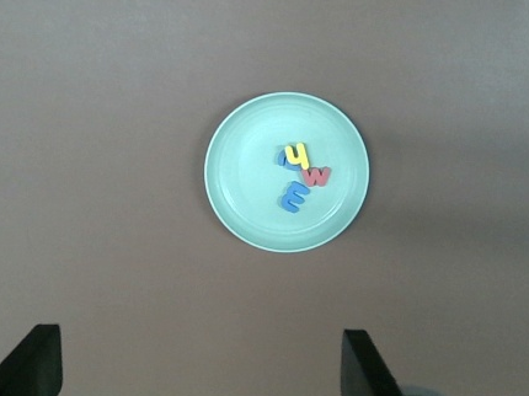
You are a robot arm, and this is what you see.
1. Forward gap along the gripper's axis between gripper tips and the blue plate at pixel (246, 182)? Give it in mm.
447
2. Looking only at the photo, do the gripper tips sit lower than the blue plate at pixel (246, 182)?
yes
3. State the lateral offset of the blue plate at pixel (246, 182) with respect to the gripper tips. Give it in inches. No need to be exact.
1 right
